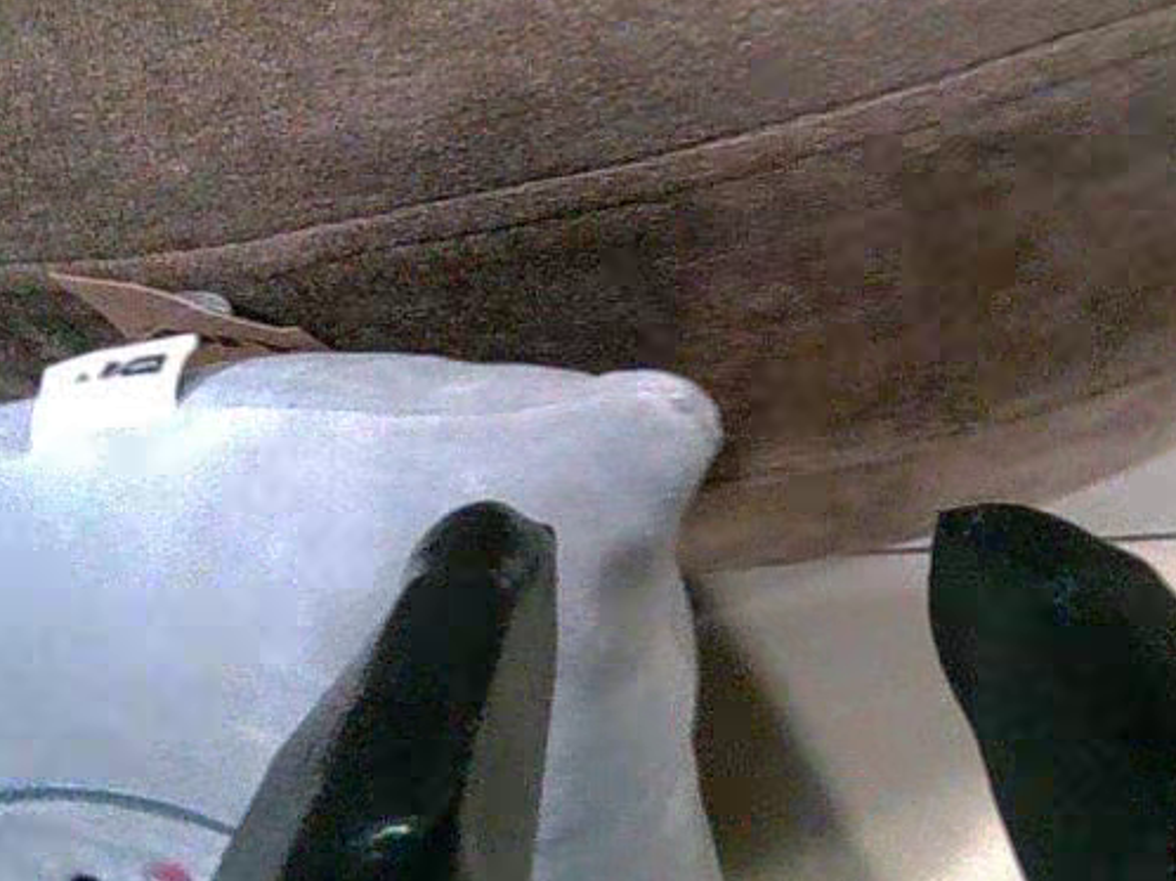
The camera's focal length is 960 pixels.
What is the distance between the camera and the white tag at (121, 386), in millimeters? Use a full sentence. The camera is separated from the white tag at (121, 386) by 161 millimeters.
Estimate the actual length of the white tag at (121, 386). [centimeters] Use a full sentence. The estimated length of the white tag at (121, 386) is 2.7 centimeters.
